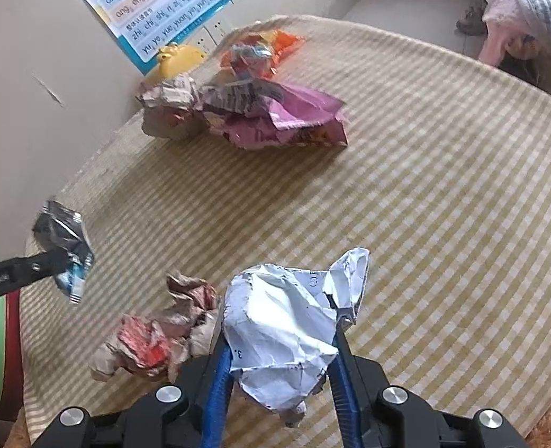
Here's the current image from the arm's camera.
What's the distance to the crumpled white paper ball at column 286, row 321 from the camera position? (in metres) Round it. 0.10 m
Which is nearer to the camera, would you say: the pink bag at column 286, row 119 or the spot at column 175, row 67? the pink bag at column 286, row 119
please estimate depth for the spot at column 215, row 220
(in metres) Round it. 0.25 m
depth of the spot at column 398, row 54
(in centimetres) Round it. 29 cm
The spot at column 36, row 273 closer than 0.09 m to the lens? no
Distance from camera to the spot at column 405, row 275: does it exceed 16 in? no
